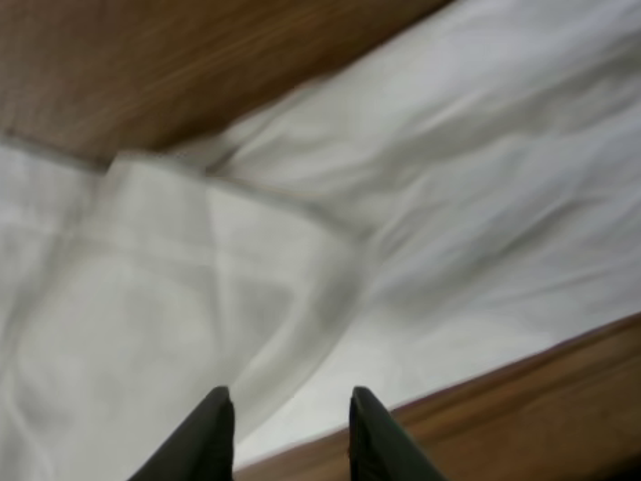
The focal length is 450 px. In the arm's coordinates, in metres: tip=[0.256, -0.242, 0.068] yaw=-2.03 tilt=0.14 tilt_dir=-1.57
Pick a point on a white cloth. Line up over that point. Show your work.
White cloth: pixel (510, 152)
Where the gripper would land: (265, 258)
Error right in the picture ≈ 0.090 m
Error up in the picture ≈ 0.039 m
Picture right, in the arm's axes = (cos(yaw), sin(yaw)) = (cos(-2.03), sin(-2.03)) = (-0.443, -0.896)
Picture up, in the arm's axes = (-sin(yaw), cos(yaw)) = (0.896, -0.443)
Move = error right × picture right + error up × picture up = 0.090 × (-0.443, -0.896) + 0.039 × (0.896, -0.443) = (-0.005, -0.098) m
Goal = tip + move = (0.256, -0.242) + (-0.005, -0.098) = (0.251, -0.340) m
Length of the move = √((-0.005)² + (-0.098)²) = 0.098 m
Already lined up (within 0.02 m)? 0.098 ≥ 0.02, so no
